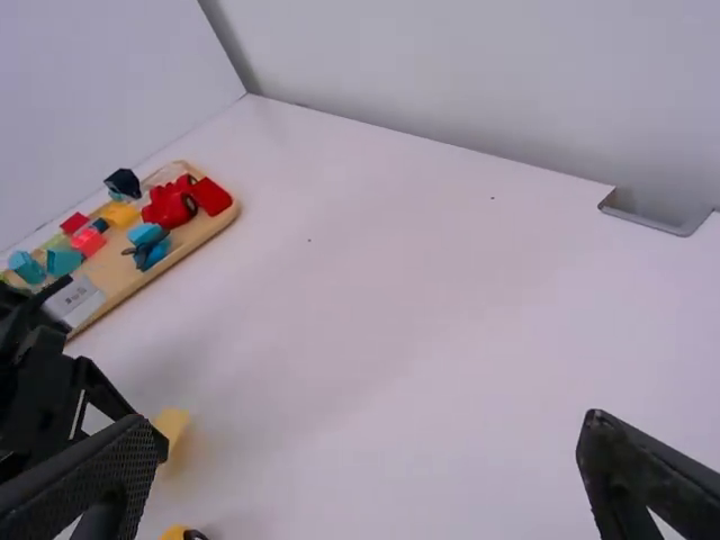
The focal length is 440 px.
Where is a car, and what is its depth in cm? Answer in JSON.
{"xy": [173, 207], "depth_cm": 53.1}
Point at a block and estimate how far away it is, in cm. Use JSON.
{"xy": [75, 222], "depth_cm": 60.8}
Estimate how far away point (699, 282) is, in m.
0.261
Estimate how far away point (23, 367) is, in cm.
20.6
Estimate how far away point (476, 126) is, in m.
0.452
